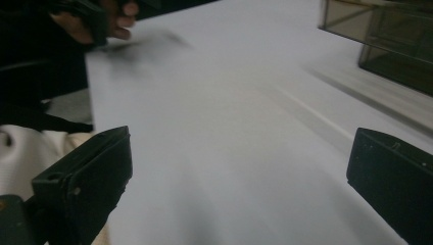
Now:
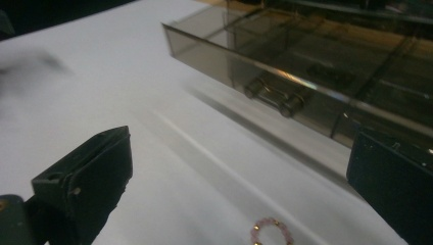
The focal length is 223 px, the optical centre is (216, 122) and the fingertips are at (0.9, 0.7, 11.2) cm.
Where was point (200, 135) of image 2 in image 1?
[332, 114]
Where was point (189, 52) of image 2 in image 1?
[345, 22]
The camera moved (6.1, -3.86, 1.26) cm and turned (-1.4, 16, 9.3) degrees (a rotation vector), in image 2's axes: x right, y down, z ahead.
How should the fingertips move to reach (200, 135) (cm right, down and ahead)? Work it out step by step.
Match in image 1: (332, 114)
Lens distortion: small
Without the rotation = (332, 114) rotated by (1.4, -16, -9.3) degrees = (259, 97)
Parallax in x = 259 - 200 = 59 px
Pixels from centre = 259 - 216 = 43 px
Depth = (focal length × move right - pixels from centre × move ahead) / parallax = (223 × 6.1 - 43 × 1.26) / 59 = (1360.3 - 54.18) / 59 = 1306.12 / 59 = 22.1 cm
Right of the camera = (x - centre x) × depth / focal length = (200 - 216) × 22.1 / 223 = -1.6 cm
Down from the camera = (y - centre y) × depth / focal length = (135 - 122) × 22.1 / 223 = 1.3 cm
From the fingertips = (right, down, depth) - fingertips = (-1.6, 1.3, 22.1) - (0.9, 0.7, 11.2) = (-2.5, 0.6, 10.9) cm
Would the fingertips close on that exact spot? no
